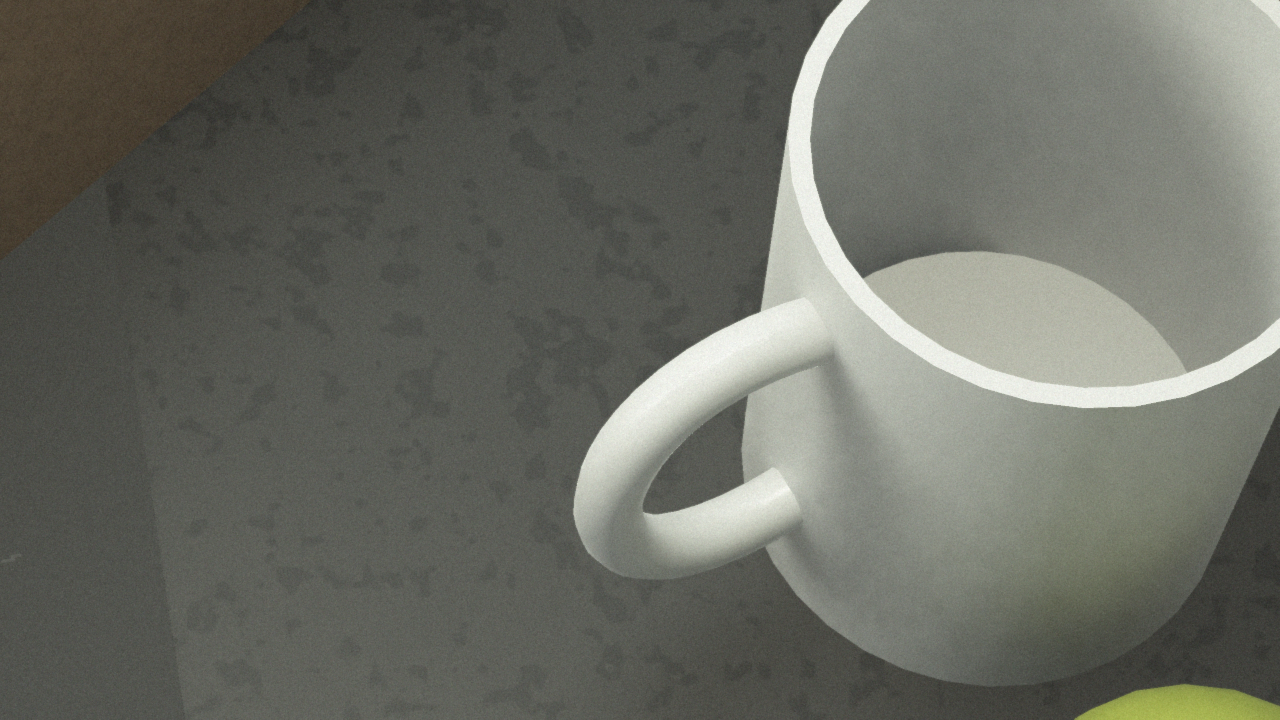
**Tell me if the mug @ (x=1017, y=259) is beyond 40cm from the camera. (yes/no)**
yes

**How far is pixel (x=908, y=541) from me, looking through this camera? In centimetres, please.**
50.8cm

**So how far away from us is pixel (x=767, y=418) in this picture? In centimetres, please.**
52.7cm

**Distance of pixel (x=77, y=623) from the lens? In centimetres, please.**
54.3cm

**What is the depth separation between pixel (x=1032, y=417) and pixel (x=494, y=450), the farther of the two? In centimetres, please.**
9.8cm

